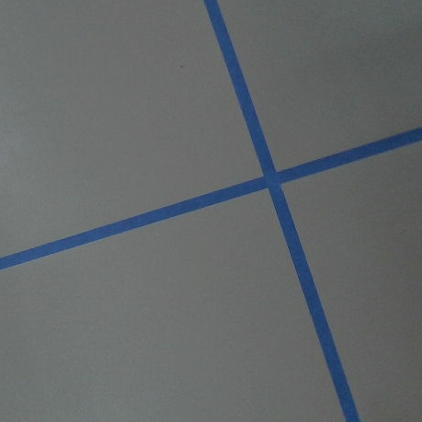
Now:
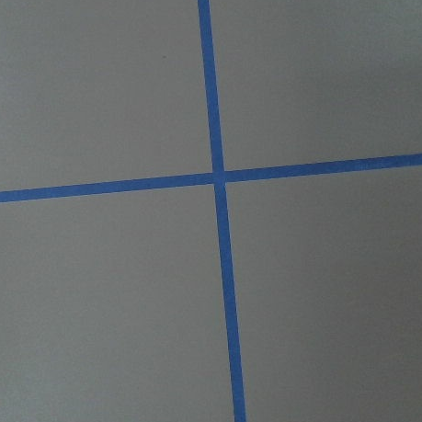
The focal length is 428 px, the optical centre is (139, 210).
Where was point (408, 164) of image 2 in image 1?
out of view
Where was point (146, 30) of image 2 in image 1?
[157, 44]
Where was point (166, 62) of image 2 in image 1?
[186, 71]
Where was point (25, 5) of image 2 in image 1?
[26, 48]
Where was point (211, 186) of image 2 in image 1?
[266, 191]
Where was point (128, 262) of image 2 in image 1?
[192, 294]
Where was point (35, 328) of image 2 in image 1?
[107, 387]
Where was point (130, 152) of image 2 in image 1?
[168, 174]
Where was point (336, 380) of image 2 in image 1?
out of view
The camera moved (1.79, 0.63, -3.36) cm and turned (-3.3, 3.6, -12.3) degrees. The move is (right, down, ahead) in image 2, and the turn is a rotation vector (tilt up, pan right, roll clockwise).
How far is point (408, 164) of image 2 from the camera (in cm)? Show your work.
Match in image 1: out of view, so can't triangulate
Depth ≈ 36.0 cm
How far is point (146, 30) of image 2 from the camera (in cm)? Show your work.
Match in image 1: (157, 44)
Lens distortion: small
Corrected for the turn = (157, 44) rotated by (3.3, -3.6, 12.3) degrees = (169, 21)
Shift in x = 169 − 146 = 23 px
Pixels from centre = 169 − 139 = 30 px
Depth = (focal length × move right − pixels from centre × move ahead) ÷ shift = (428 × 1.79 − 30 × (-3.36)) ÷ 23 = (766.12 − (-100.8)) ÷ 23 = 866.92 ÷ 23 = 37.7 cm
